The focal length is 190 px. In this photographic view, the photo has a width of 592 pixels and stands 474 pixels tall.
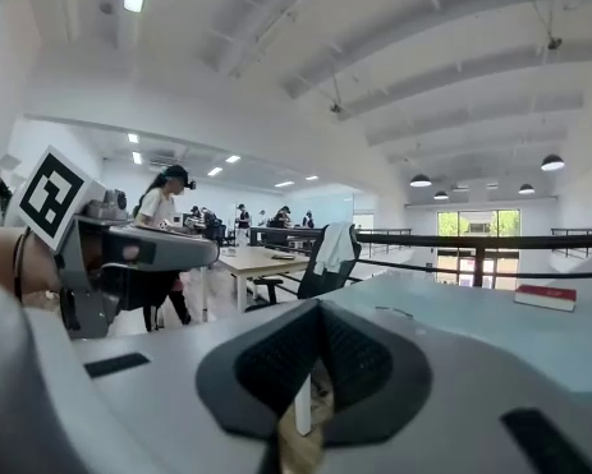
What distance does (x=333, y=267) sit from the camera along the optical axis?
145.8 centimetres

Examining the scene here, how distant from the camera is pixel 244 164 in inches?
225.18

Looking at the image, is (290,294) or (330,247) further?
(290,294)

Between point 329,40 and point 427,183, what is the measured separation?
3.909 metres

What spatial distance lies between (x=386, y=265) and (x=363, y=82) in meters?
3.560

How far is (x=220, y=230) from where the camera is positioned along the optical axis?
4.677 metres

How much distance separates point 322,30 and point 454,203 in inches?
255.34

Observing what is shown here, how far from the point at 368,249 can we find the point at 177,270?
574.2 cm

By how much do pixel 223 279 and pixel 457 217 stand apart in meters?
7.209

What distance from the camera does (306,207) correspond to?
246.87 inches

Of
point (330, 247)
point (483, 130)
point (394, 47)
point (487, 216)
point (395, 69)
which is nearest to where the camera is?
point (330, 247)

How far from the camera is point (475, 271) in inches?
37.18

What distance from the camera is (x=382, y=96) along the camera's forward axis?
10.424ft

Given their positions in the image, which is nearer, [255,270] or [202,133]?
[255,270]

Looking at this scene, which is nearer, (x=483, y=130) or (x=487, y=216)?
(x=483, y=130)

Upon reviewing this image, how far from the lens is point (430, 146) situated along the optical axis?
4.530m

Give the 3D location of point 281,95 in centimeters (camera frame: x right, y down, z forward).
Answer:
(-35.5, -274.5, 317.7)

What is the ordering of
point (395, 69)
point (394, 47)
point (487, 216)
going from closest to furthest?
point (394, 47) → point (395, 69) → point (487, 216)

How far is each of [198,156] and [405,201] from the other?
24.075 ft

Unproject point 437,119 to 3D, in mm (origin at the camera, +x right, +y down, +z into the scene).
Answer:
(3582, -2945, 3519)

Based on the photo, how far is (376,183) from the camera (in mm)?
5356

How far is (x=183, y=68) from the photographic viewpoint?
82.65 inches

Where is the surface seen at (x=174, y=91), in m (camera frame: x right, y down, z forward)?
(-1.847, -2.001, 2.119)
